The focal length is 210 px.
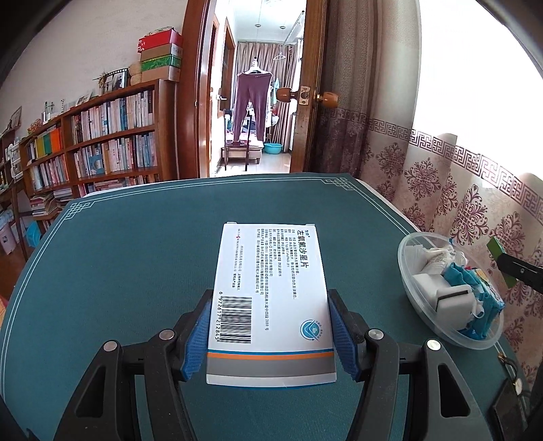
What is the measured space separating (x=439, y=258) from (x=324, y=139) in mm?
777

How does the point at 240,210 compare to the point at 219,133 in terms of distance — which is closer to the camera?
the point at 240,210

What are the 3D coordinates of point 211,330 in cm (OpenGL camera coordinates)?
(-3.1, -4.6, -9.5)

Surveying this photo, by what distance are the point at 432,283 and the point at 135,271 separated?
37.7cm

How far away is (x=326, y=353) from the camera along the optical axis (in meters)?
0.091

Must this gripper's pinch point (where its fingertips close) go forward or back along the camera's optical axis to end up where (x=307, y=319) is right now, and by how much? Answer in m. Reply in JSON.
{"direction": "back", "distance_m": 0.029}

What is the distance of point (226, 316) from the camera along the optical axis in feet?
0.328

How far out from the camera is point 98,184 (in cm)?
100.1

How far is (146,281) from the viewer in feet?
0.708

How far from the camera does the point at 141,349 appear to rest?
0.220ft

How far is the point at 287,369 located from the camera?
0.086 m

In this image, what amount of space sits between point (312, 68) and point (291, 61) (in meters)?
4.245

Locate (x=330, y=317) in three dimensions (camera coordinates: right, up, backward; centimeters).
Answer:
(3.0, -4.2, -10.3)

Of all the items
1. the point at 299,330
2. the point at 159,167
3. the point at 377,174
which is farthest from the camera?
the point at 159,167

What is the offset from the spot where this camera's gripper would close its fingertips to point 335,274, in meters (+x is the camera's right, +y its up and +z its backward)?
(0.080, -0.011, -0.125)

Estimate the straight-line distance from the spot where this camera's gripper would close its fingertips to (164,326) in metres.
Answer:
0.128

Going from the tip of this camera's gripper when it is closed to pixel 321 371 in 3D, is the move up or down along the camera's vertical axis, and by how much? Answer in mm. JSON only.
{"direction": "down", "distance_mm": 30}

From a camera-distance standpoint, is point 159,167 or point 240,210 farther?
point 159,167

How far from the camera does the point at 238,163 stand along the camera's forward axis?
3166 millimetres

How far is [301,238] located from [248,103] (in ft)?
8.434

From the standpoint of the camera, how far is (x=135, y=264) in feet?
0.760

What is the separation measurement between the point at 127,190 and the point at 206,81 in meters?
1.202

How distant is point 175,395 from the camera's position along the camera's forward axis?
0.045 metres

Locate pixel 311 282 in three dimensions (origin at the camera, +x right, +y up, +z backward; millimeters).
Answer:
(22, -25, -116)

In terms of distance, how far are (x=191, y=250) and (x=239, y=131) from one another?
2.436 m

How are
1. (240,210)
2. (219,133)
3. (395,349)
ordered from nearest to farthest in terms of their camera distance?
(395,349)
(240,210)
(219,133)

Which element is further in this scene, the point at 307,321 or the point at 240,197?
the point at 240,197
